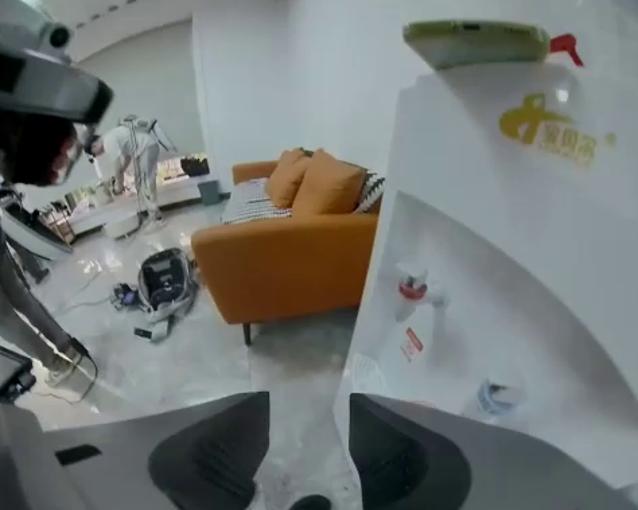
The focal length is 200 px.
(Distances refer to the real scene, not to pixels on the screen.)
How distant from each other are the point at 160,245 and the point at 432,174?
220.1 cm

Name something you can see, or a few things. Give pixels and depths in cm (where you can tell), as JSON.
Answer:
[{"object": "tap", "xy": [413, 289], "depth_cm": 16.3}, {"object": "clear cup", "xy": [497, 398]}]

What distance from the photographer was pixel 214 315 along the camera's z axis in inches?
38.72

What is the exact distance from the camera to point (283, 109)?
2.22m

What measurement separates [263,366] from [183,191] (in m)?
2.56

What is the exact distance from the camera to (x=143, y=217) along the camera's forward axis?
211.9cm

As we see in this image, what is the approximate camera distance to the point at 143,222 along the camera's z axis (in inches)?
81.65

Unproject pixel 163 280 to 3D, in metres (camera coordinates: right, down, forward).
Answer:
(-0.998, 0.132, 1.104)

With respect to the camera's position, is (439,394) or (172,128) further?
(172,128)

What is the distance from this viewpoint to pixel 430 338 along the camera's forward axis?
0.637ft

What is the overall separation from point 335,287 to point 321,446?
0.59 m

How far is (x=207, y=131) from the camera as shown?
2144 mm

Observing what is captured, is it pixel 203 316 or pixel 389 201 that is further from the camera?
pixel 203 316

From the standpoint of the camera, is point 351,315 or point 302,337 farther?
point 351,315

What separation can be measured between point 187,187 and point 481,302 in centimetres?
301.6

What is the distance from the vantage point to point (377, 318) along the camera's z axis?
0.28 meters

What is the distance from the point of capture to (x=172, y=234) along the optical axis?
183.2 centimetres

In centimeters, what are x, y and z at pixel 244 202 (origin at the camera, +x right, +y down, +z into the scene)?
(-51.0, -37.3, 136.1)
